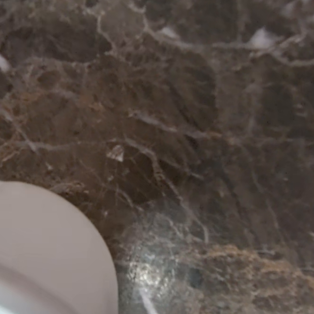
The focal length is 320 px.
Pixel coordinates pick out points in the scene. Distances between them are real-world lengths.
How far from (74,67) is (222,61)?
0.053m

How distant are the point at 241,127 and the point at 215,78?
2.0 cm

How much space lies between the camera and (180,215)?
0.131 metres

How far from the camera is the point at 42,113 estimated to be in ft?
0.385

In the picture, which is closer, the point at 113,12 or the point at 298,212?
the point at 113,12

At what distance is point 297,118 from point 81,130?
0.079 meters

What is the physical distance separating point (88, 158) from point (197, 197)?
46 millimetres

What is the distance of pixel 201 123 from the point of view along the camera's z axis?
122mm

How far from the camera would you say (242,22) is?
0.114 metres

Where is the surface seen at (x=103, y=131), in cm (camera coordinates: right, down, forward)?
(-2.1, -0.9, 12.0)

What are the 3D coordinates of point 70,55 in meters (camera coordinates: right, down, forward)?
(-0.032, -0.034, 0.113)

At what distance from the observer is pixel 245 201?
131 mm

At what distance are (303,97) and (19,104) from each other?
10.4 centimetres

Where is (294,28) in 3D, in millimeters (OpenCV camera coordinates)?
(45, -40, 116)

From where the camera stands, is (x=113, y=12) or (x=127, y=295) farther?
(x=127, y=295)

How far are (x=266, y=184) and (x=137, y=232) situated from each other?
54 mm

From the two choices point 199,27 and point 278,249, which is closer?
point 199,27

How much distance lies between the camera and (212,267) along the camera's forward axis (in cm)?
13.8

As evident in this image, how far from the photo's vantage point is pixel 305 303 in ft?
0.473

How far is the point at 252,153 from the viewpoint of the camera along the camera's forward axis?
12.6 cm

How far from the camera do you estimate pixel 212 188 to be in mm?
129
